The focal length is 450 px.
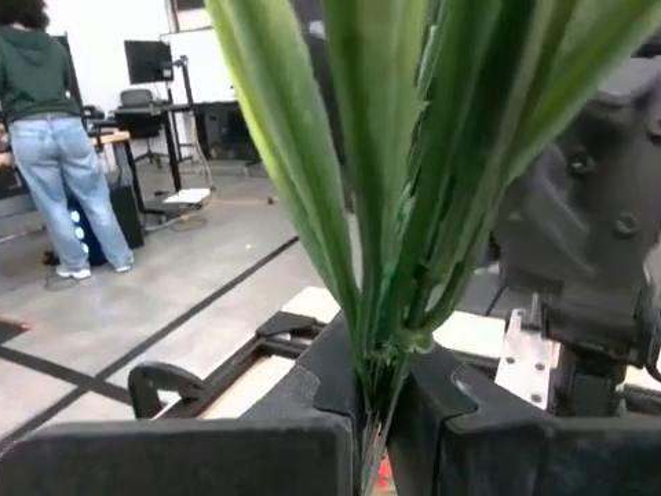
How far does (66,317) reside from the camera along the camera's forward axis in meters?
2.468

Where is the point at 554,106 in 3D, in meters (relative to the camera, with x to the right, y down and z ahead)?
(0.031, -0.019, 0.061)

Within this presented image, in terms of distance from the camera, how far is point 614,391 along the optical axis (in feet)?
1.304

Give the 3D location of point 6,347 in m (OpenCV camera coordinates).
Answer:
(-1.629, 0.501, 2.196)

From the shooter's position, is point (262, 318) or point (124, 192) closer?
point (262, 318)

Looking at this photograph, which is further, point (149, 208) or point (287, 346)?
point (149, 208)

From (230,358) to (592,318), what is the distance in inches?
15.06

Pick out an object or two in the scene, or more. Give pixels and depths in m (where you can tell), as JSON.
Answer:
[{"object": "long leaves", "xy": [329, 179], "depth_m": 0.069}, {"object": "bundled green stems", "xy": [373, 379]}]

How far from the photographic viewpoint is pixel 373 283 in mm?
73

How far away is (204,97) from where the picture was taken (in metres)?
4.168

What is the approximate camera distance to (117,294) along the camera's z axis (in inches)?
105.97

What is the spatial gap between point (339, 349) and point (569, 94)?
0.176 feet

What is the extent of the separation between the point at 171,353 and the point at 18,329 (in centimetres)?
98.1

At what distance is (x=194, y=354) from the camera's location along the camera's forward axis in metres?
2.055

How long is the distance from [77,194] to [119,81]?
1826 millimetres

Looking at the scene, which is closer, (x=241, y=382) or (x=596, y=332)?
(x=596, y=332)

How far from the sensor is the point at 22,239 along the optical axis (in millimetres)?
2979

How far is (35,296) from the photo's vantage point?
2.714 m
